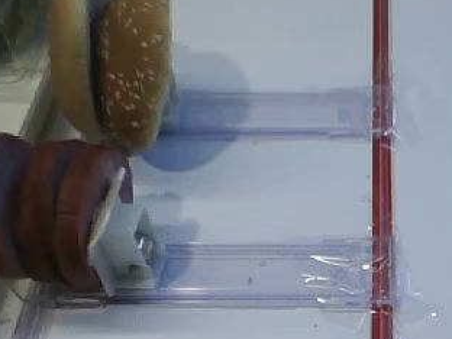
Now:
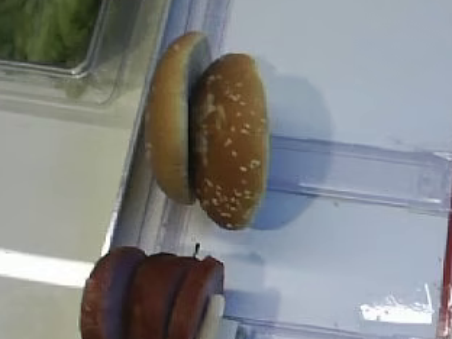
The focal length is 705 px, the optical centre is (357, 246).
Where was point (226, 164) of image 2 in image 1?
[128, 44]
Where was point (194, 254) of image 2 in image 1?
hidden
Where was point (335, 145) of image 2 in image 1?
[251, 94]
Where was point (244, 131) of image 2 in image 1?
[144, 11]
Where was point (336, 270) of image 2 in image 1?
[259, 193]
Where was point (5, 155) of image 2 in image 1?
out of view
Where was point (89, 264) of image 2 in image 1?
out of view
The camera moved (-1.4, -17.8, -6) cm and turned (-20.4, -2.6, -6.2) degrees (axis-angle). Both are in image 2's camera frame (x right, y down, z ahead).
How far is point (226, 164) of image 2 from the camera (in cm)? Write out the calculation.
Match in image 1: (128, 44)
Lens distortion: small
With the camera's turn undone = (128, 44) rotated by (20.4, 2.6, 6.2) degrees = (164, -296)
Disparity in y = -296 - 164 = -460 px
Pixels from centre = -296 - 246 = -542 px
Depth = (focal length * move down - pixels from centre * move ahead) / disparity = (705 * (-17.8) - (-542) * (-6)) / (-460) = (-12549 - 3252) / (-460) = -15801 / (-460) = 34.4 cm
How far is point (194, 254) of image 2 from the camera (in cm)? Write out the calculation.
Match in image 1: hidden, so can't triangulate
Depth by eye ≈ 41.1 cm
